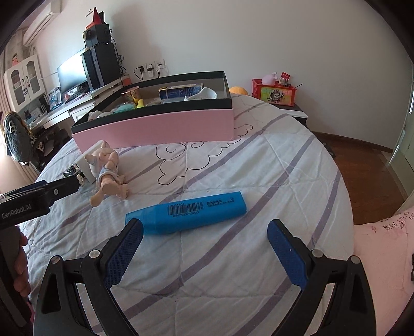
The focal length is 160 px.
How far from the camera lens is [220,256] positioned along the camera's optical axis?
0.353 feet

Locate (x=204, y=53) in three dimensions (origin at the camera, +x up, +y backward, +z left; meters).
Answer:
(1.015, -1.019, -0.002)

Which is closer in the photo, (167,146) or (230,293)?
(230,293)

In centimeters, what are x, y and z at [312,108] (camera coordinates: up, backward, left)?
(69.5, -122.4, -108.9)

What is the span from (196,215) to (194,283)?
2.11 inches

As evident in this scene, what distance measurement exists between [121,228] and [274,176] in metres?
0.16

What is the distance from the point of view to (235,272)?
9.8 cm

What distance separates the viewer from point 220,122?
0.637 feet

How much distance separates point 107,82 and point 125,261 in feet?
4.60

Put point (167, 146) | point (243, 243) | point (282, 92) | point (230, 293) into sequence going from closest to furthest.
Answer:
point (230, 293)
point (243, 243)
point (167, 146)
point (282, 92)

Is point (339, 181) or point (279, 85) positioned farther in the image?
point (279, 85)

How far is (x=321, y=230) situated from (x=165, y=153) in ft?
0.65

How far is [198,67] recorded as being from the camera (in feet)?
3.65

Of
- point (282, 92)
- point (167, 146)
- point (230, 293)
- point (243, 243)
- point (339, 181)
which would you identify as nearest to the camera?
point (230, 293)

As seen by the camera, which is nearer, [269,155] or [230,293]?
[230,293]

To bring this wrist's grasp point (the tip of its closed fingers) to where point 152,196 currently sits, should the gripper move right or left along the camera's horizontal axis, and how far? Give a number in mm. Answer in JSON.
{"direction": "left", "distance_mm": 55}

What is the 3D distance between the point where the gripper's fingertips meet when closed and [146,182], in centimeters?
8.5

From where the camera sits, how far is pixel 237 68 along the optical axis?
1089mm

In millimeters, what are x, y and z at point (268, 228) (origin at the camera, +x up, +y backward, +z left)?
(-39, -111, -49)

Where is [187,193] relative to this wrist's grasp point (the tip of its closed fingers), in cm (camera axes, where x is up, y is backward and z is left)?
(2.0, -2.6, 1.8)

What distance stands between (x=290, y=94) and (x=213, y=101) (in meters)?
1.19

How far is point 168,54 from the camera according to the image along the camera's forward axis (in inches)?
40.61

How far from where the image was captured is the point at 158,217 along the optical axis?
0.12m

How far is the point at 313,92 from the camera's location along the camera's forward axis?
1.10m

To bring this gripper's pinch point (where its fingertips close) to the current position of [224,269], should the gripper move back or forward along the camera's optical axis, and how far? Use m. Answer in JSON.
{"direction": "back", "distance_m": 0.029}

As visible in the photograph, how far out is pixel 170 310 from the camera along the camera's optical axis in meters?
0.08

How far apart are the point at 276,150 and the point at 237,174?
6.8cm
